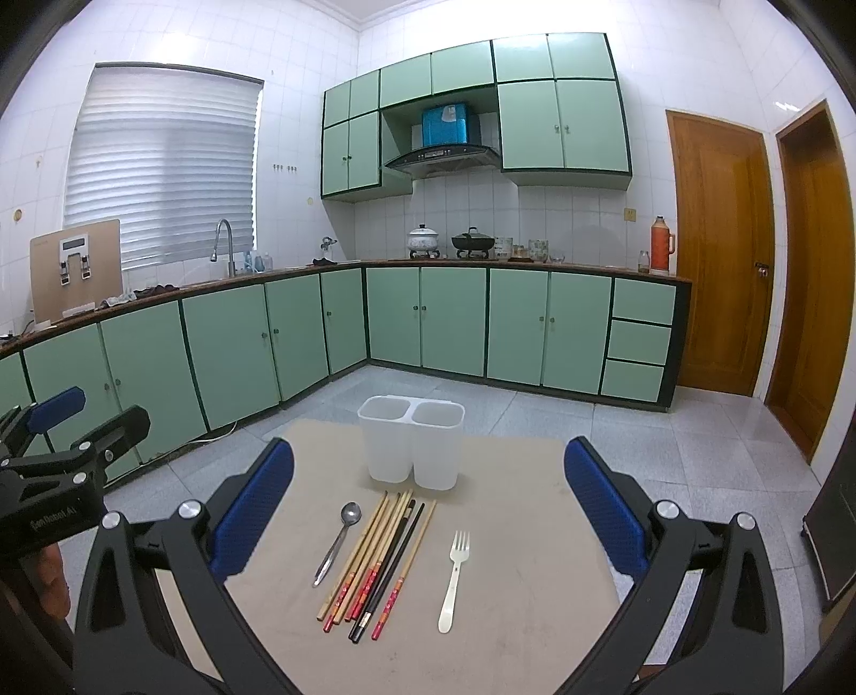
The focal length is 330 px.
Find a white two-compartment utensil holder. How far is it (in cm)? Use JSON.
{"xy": [408, 433], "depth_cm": 44.9}
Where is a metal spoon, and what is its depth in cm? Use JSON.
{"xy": [352, 512], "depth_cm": 41.6}
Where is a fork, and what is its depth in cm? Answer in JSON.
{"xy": [459, 553], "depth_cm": 35.0}
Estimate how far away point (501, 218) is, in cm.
223.3
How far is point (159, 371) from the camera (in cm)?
111.0
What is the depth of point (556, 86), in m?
1.373
